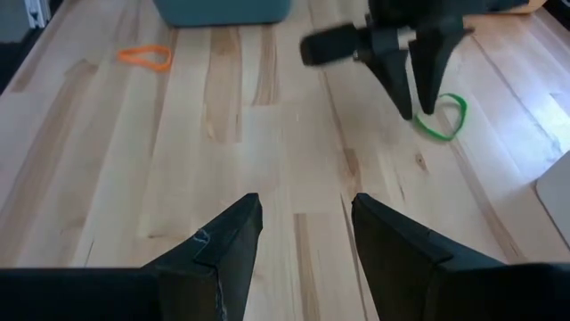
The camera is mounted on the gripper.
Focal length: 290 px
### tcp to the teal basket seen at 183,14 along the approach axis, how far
Roughly 32.3 centimeters.

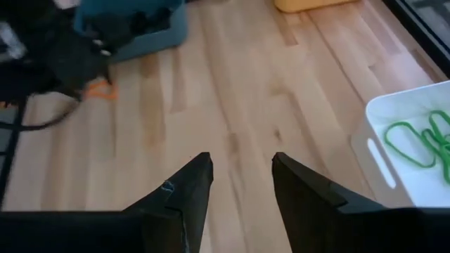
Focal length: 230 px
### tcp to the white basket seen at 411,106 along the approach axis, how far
Roughly 18.5 centimeters.

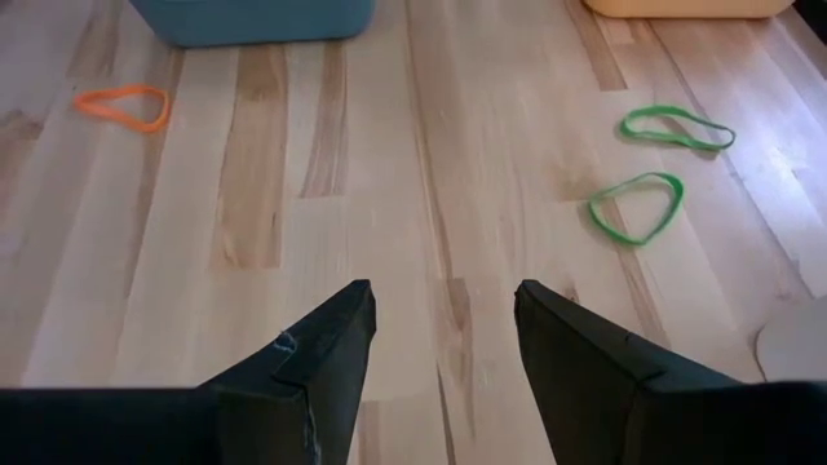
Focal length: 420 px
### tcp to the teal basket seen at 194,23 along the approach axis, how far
Roughly 25.5 centimeters.

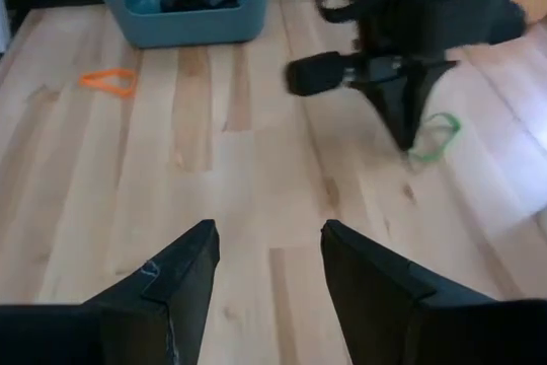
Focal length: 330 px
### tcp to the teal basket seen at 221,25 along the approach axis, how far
Roughly 33.9 centimeters.

